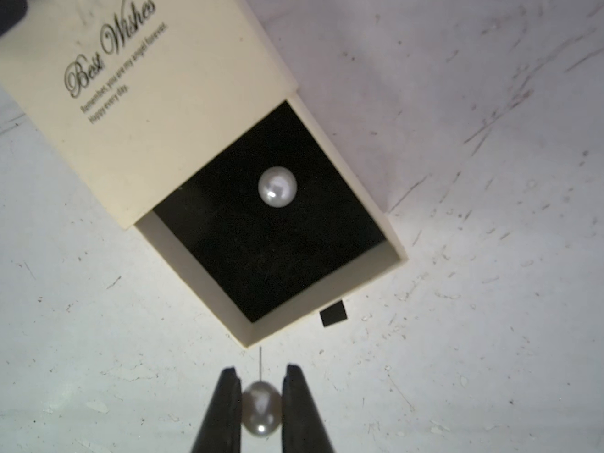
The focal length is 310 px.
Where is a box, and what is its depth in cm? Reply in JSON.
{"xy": [140, 66], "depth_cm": 9.6}
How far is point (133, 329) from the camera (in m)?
0.19
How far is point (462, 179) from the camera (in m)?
0.12
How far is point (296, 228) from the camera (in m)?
0.12
